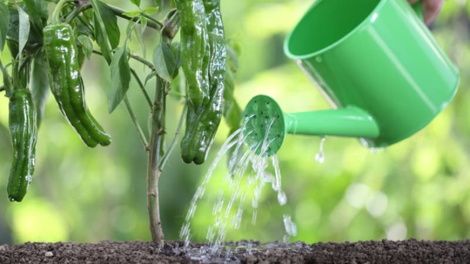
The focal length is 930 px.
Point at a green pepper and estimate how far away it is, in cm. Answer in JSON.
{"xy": [70, 84], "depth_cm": 72.8}
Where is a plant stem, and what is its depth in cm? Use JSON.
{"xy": [156, 162], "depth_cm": 82.3}
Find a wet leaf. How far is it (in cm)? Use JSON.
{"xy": [118, 78], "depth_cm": 74.6}
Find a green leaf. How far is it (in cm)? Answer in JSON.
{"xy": [39, 84], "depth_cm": 84.9}
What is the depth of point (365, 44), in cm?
85.6
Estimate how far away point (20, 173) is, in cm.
75.0
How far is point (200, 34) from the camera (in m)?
0.74
